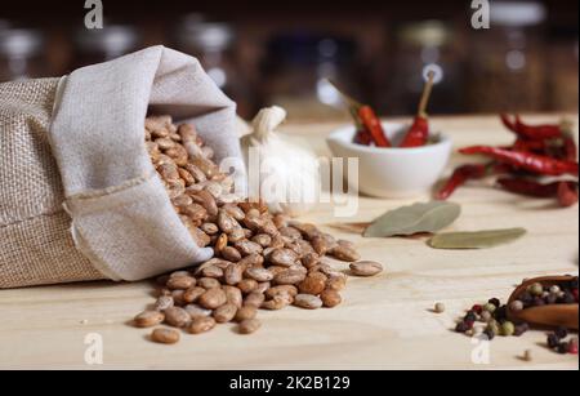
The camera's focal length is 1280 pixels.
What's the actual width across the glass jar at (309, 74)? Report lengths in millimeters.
I'd estimate 81 mm.
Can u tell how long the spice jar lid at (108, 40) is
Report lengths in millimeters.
Best guess, 55 mm.
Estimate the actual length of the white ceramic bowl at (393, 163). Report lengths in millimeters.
close to 76 mm
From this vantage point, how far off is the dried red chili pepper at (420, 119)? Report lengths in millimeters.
I'd say 901 mm.
